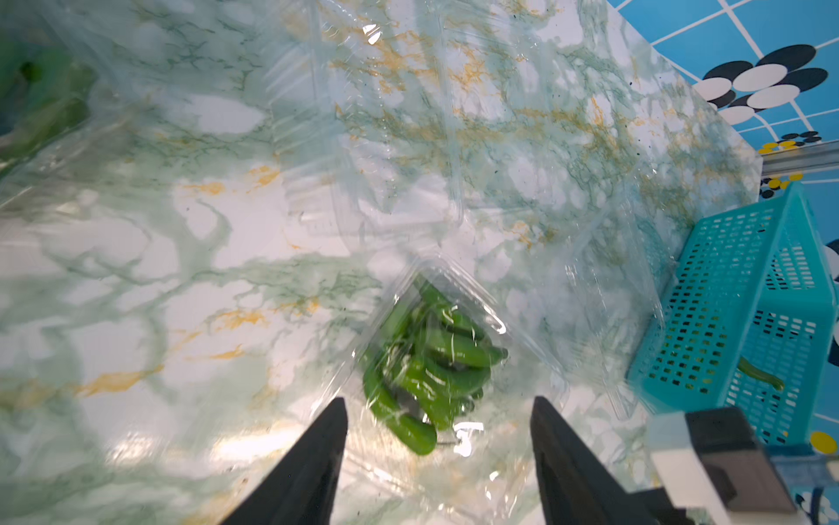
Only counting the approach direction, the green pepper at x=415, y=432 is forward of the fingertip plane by 0.077 meters.
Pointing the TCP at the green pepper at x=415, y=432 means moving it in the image down.
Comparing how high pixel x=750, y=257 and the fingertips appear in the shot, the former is higher.
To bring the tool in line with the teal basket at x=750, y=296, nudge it right.
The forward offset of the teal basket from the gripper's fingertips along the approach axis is 0.197 meters.
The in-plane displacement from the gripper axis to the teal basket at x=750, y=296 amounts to 0.342 meters to the right and 0.100 meters down.
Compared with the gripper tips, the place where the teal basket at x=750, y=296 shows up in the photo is higher.
